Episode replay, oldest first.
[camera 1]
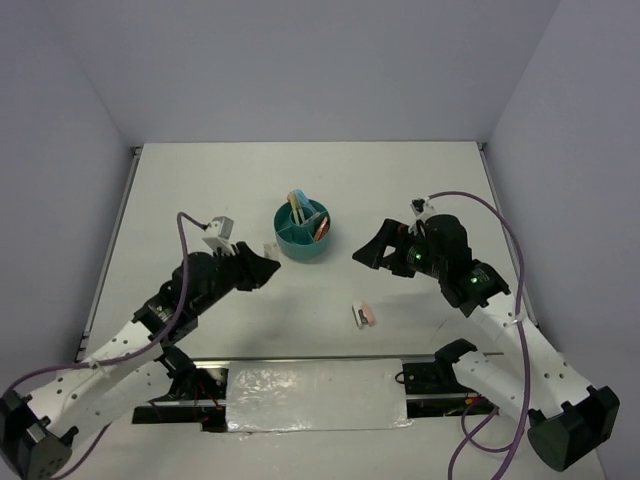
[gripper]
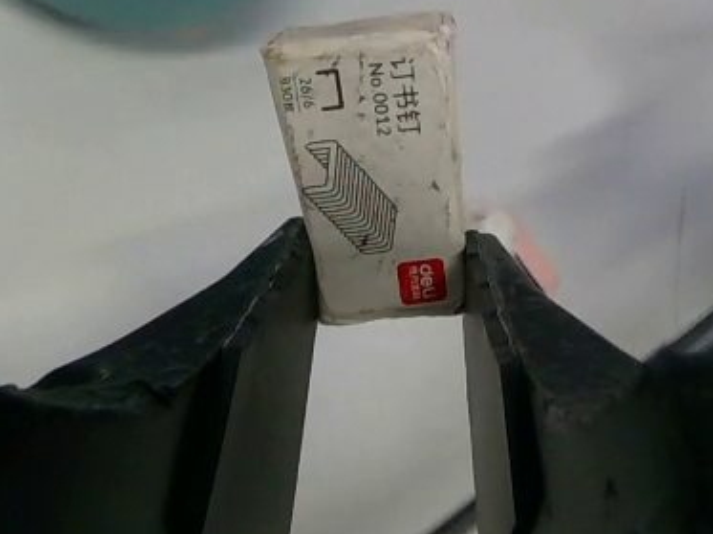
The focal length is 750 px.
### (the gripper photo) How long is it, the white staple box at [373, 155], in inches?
Probably 1.9 inches.

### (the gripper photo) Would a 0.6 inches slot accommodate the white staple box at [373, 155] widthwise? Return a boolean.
false

